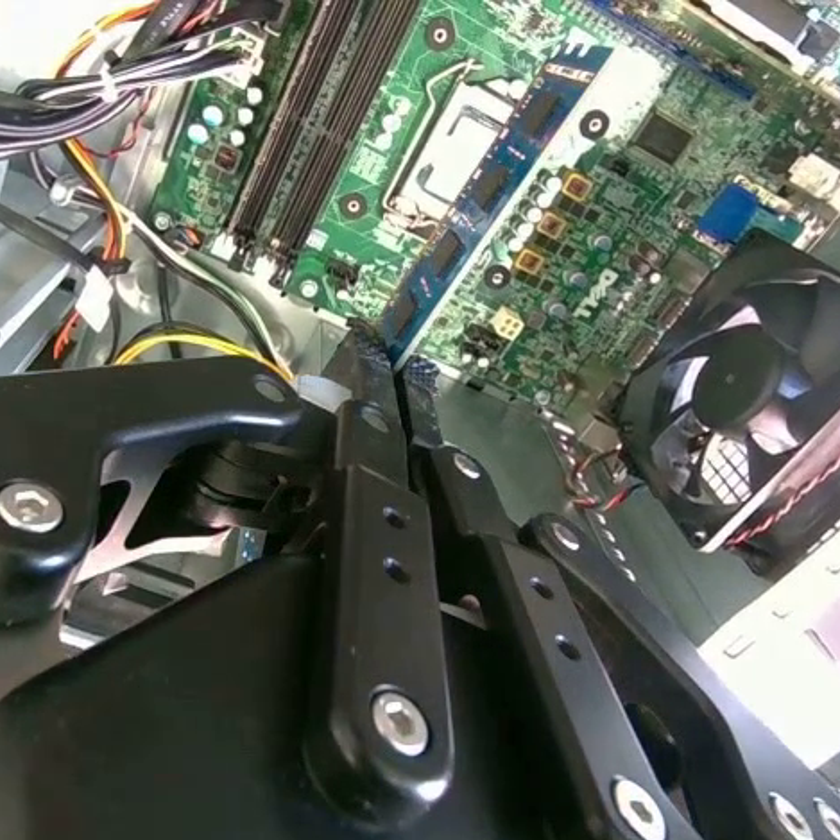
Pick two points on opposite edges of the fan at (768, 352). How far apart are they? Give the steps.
Real size ≈ 9.3 cm
Endpoints: (652, 486), (838, 273)
Apparent size = √((838 - 652)² + (486 - 273)²) = 283 px
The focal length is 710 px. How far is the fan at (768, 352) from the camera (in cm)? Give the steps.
Depth = focal length × real size / apparent size = 710 × 9.3 / 283 = 23.3 cm
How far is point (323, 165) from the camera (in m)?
0.30
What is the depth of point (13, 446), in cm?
7.9
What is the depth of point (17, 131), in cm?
22.5
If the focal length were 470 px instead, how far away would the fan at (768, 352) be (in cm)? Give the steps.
Depth = focal length × real size / apparent size = 470 × 9.3 / 283 = 15.4 cm
